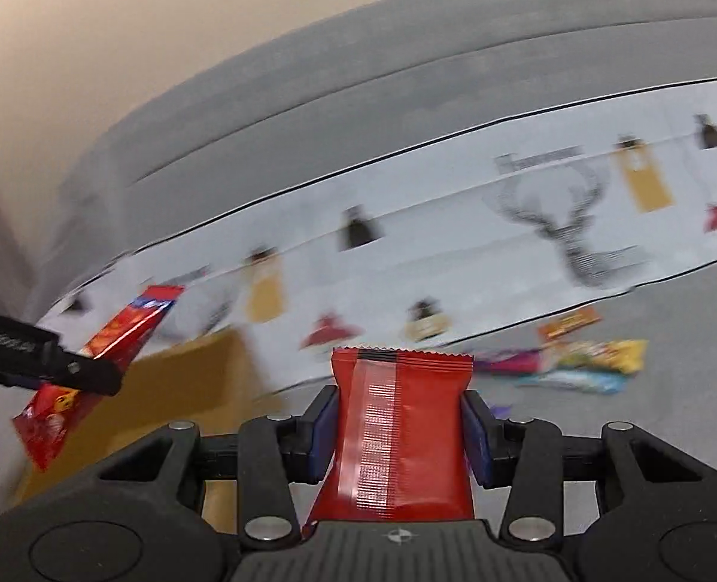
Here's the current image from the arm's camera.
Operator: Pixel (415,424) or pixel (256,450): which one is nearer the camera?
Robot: That's pixel (256,450).
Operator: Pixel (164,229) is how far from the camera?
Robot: Roughly 27.9 in.
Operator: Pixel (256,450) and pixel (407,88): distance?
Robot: It's about 25.5 in.
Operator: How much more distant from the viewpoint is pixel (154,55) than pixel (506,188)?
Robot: Roughly 5.8 in.
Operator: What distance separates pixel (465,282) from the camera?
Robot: It's 23.5 in away.
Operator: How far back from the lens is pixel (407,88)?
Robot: Approximately 24.8 in.
